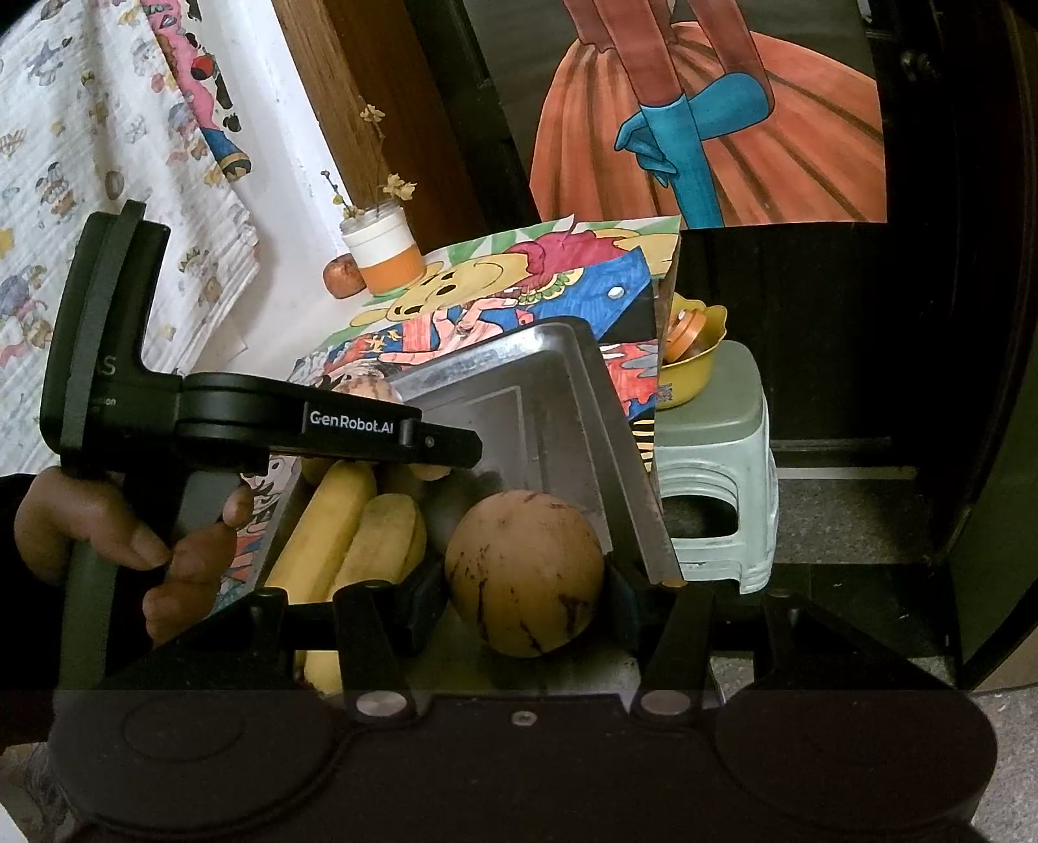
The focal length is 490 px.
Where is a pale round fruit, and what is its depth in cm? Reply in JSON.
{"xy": [524, 566], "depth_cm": 11.9}
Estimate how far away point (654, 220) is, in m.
0.495
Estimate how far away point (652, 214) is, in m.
0.707
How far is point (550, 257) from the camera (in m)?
0.477
